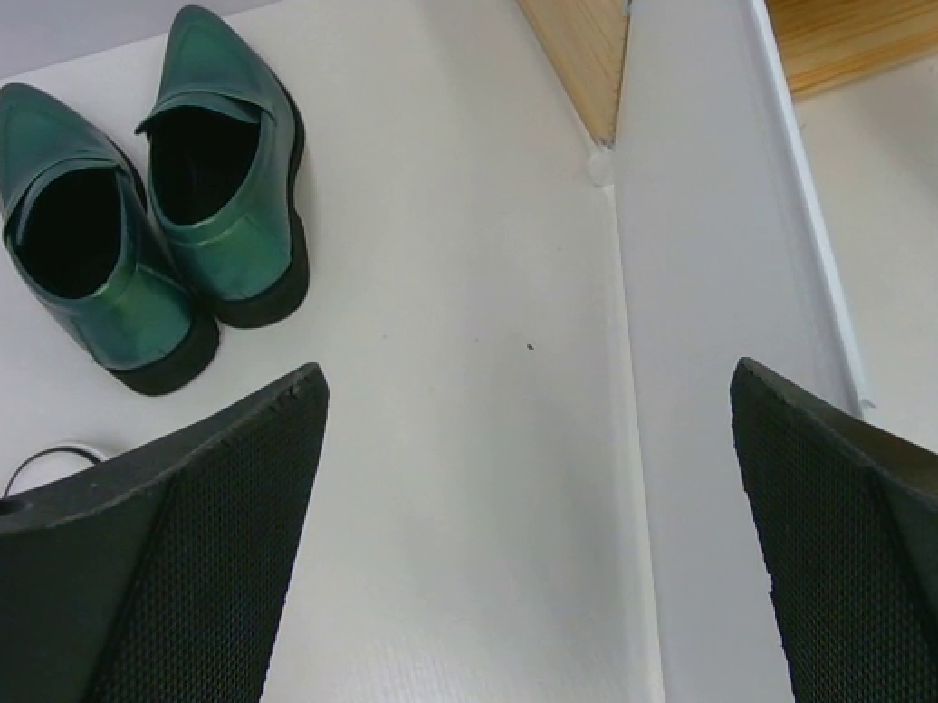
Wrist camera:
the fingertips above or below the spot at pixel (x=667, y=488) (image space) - Above
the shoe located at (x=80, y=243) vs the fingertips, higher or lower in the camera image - Higher
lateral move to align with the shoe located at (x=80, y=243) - Left 11.8 inches
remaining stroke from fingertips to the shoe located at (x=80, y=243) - 9.5 inches
